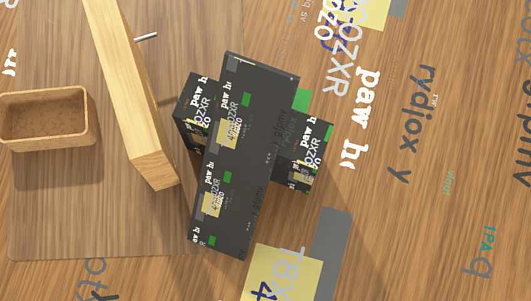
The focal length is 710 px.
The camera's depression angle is 76 degrees.
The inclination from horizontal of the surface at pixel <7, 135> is 90 degrees.
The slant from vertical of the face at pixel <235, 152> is 34 degrees.
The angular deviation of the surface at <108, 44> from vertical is 90 degrees.
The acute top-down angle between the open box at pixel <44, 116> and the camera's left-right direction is 6 degrees.
